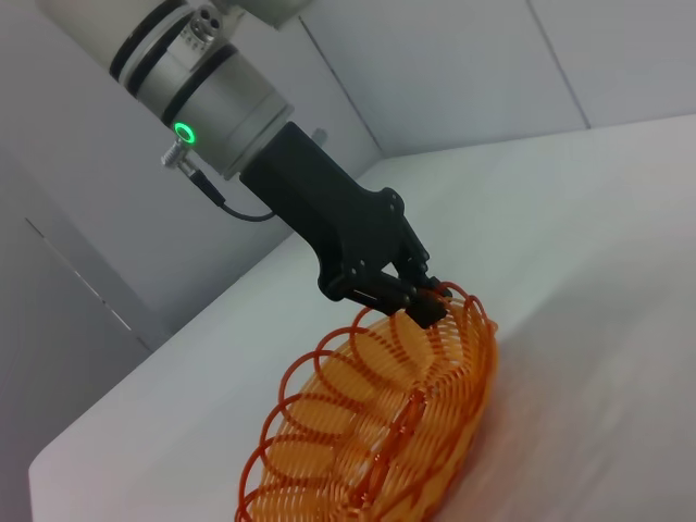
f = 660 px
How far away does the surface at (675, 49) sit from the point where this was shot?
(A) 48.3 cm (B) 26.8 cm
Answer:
(A)
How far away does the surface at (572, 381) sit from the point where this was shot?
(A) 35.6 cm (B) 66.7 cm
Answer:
(A)
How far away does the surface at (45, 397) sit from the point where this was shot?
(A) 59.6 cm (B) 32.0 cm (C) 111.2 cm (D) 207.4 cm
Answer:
(C)
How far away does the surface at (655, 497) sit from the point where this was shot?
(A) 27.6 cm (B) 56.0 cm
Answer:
(A)
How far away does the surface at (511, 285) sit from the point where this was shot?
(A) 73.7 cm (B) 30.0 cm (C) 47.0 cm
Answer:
(C)
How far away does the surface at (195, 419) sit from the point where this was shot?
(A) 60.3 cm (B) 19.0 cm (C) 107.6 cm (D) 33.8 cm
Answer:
(A)
